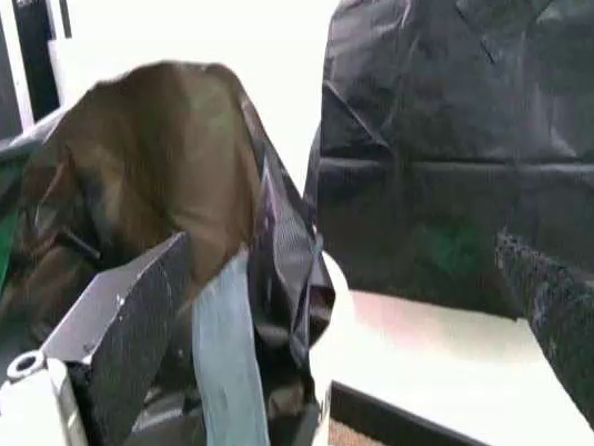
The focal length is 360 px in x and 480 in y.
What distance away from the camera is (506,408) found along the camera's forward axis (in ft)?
1.322

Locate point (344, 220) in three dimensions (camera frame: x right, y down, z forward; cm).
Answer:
(5.6, -0.2, 41.8)

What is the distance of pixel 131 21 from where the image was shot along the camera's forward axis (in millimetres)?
626

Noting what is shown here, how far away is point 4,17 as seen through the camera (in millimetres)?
963

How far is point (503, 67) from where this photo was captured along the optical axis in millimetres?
328

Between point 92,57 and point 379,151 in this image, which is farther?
point 92,57

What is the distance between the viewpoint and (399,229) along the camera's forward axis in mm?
393

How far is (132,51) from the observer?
0.637 metres

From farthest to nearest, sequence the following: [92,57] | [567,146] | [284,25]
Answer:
1. [92,57]
2. [284,25]
3. [567,146]

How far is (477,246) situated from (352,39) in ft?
0.683

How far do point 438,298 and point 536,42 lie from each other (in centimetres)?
20.5

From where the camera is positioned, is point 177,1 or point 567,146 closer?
point 567,146

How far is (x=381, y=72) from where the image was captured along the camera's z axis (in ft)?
1.226

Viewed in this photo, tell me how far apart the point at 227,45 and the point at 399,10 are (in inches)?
10.39

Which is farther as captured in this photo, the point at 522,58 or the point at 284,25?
the point at 284,25

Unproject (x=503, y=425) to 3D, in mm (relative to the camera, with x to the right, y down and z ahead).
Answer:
(237, 174, 400)

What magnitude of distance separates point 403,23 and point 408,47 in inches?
0.69

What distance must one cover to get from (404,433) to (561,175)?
0.833ft

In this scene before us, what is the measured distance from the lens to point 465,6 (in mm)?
331

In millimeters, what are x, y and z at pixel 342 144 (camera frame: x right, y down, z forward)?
(51, -66, 405)

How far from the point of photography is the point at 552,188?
1.070 feet

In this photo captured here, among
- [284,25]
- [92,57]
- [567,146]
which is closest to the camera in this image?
[567,146]

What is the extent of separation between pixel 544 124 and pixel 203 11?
1.483 feet
